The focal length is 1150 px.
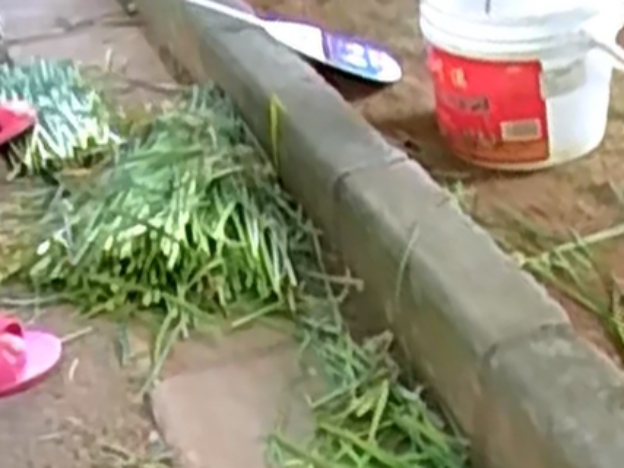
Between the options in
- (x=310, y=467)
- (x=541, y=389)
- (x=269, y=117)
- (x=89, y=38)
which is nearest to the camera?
(x=541, y=389)

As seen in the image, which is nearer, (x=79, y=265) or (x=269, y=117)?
(x=79, y=265)

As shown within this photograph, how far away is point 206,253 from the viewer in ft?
4.113

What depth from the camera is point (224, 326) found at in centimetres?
122.3

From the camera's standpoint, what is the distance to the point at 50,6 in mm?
2182

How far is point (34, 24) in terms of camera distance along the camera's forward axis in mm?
1914

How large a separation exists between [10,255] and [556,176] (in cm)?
64.3

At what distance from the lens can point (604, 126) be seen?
1.393m

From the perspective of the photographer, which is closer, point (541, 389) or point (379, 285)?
point (541, 389)

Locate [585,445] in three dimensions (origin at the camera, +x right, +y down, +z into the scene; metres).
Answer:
(0.202, 0.156, 0.878)

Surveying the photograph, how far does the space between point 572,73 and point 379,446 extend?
0.499 meters

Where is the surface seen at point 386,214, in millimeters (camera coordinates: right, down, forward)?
(73, -20, 1148)

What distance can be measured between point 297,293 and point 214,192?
166 mm

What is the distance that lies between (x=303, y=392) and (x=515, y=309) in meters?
0.234

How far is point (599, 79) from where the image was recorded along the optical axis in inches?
52.40

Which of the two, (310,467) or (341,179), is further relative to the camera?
(341,179)

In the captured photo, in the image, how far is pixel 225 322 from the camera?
4.016ft

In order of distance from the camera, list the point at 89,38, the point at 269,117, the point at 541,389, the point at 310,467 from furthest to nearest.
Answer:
1. the point at 89,38
2. the point at 269,117
3. the point at 310,467
4. the point at 541,389

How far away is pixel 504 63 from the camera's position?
1.277 m

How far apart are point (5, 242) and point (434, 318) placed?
55.0 cm

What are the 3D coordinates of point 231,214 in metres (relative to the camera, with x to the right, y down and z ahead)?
(-0.091, -0.022, 1.301)

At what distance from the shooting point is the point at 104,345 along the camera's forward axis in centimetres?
120.4

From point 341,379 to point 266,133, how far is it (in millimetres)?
413
